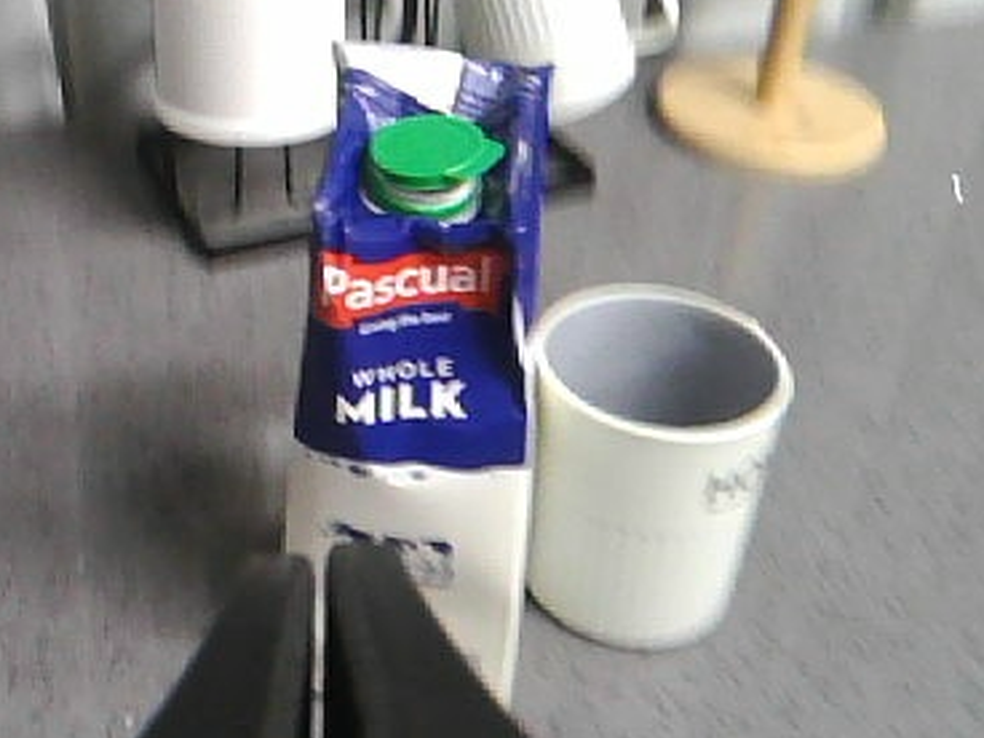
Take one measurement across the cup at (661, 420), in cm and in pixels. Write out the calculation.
Real size ≈ 12.4 cm
Opposite edges: (656, 648), (664, 288)
Size in pixels = √((664 − 656)² + (648 − 288)²) = 360 px
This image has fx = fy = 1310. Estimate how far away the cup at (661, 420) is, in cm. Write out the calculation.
Distance from the camera = focal length × real size / size in pixels = 1310 × 12.4 / 360 = 45.1 cm
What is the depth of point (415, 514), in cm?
37.3
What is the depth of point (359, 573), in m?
0.107
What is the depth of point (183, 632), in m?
0.448
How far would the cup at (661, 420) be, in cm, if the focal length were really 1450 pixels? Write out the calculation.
Distance from the camera = focal length × real size / size in pixels = 1450 × 12.4 / 360 = 49.9 cm
